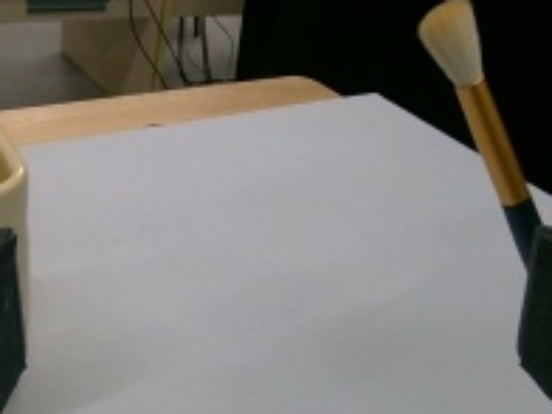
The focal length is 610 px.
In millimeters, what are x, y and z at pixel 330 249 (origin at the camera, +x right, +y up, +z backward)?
(35, -28, -407)

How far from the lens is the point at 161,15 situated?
1671mm

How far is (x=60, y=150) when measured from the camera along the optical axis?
432mm

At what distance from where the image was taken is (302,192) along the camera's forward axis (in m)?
0.462

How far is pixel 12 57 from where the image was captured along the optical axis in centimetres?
196.4

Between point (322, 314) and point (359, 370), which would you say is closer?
point (359, 370)

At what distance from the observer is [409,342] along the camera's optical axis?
1.147ft

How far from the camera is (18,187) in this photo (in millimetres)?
202

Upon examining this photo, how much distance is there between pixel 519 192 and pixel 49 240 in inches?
10.61

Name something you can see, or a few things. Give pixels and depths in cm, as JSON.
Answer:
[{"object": "brush", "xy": [494, 130], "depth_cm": 15.3}]

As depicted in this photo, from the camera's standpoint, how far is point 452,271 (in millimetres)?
419

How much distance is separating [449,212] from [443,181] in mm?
52

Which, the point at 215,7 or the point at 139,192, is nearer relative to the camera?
the point at 139,192

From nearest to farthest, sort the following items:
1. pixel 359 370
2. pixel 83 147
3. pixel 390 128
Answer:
pixel 359 370
pixel 83 147
pixel 390 128

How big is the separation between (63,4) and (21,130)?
3.681ft

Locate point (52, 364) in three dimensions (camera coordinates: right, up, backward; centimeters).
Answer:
(-10.4, -7.4, -27.4)

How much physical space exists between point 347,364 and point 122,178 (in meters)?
0.202

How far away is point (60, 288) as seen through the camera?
1.039 ft
